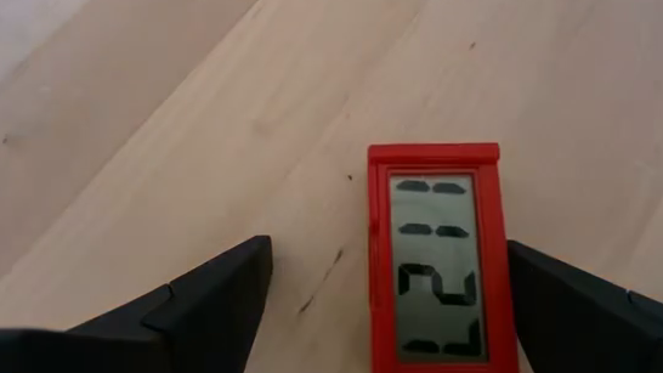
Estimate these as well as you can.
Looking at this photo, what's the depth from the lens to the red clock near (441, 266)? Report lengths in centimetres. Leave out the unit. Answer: 9.7
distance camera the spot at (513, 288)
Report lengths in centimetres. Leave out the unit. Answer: 9.5
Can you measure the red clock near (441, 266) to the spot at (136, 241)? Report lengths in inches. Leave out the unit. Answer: 3.3
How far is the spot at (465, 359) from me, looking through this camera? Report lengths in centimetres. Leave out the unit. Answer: 9.1
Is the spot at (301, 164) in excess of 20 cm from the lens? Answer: no
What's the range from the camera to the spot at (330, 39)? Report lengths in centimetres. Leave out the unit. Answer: 12.7
